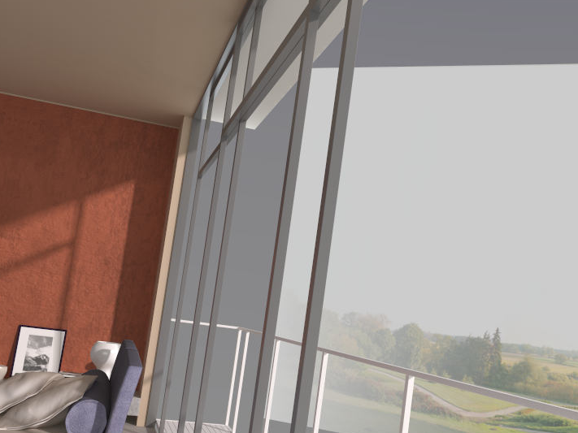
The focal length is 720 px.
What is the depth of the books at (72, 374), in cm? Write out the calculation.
Edges: (60, 373), (82, 374)
Physical span ≈ 21.8 cm
Apparent span = √((82 - 60)² + (374 - 373)²) = 22 px
Depth = focal length × physical span / apparent span = 720 × 21.8 / 22 = 713.5 cm
